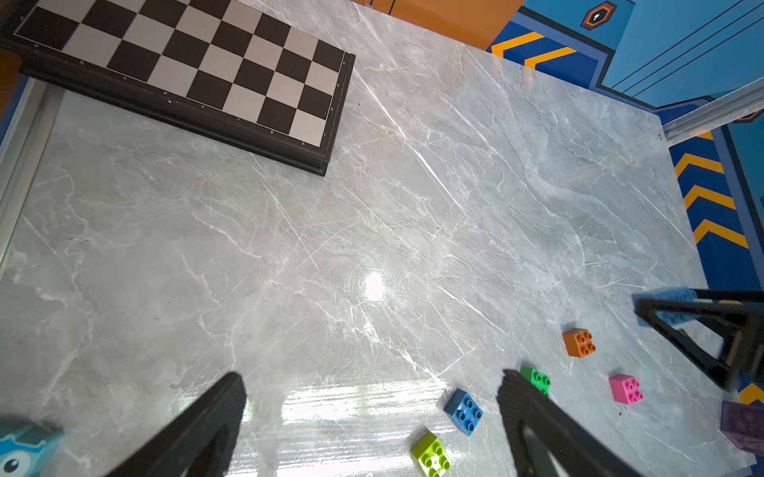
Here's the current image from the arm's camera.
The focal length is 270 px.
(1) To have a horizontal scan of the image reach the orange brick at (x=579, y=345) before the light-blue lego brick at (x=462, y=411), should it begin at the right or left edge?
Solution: Right.
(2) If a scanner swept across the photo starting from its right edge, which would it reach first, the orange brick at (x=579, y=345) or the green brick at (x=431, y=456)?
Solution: The orange brick.
